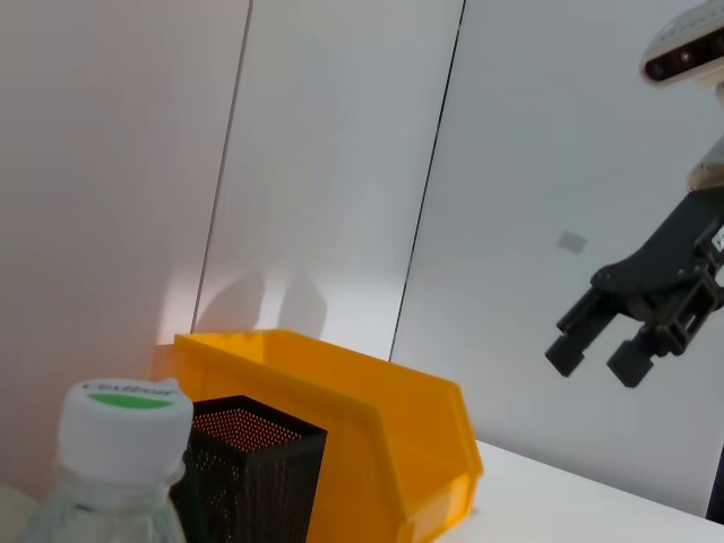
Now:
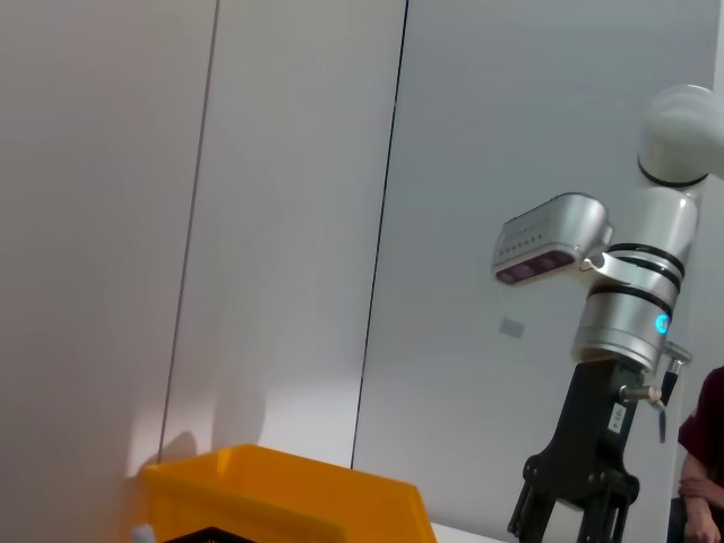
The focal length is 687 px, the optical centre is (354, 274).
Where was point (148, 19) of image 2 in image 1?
out of view
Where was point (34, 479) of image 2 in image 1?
[60, 328]
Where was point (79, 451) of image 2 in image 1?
[109, 308]
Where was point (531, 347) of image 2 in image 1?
[590, 264]
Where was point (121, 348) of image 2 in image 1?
[157, 207]
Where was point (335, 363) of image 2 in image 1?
[379, 265]
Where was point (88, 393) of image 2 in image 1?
[121, 248]
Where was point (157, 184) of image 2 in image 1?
[204, 32]
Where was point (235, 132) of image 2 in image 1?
out of view
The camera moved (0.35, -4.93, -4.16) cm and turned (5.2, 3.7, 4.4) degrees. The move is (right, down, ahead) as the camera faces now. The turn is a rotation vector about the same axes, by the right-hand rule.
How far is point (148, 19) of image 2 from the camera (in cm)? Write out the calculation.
In image 1: out of view, so can't triangulate
Depth by eye ≈ 53.5 cm
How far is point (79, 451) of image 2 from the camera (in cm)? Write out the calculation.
In image 1: (109, 308)
Lens distortion: small
With the camera's turn undone = (109, 308) rotated by (-5.2, -3.7, -4.4) degrees = (61, 394)
Shift in y = 394 − 451 = -57 px
Pixels from centre = 394 − 274 = 120 px
Depth = (focal length × move down − pixels from centre × move ahead) ÷ shift = (687 × (-4.93) − 120 × (-4.16)) ÷ (-57) = (-3386.91 − (-499.2)) ÷ (-57) = -2887.71 ÷ (-57) = 50.7 cm
